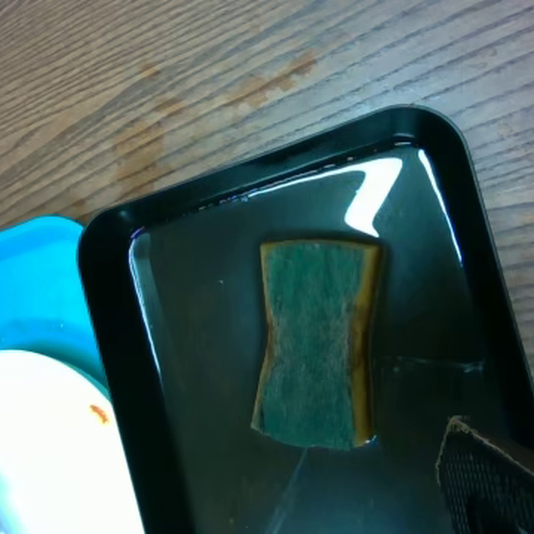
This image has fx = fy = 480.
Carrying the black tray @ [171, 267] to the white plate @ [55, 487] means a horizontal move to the left in the frame.
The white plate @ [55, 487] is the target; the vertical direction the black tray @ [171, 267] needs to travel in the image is down.
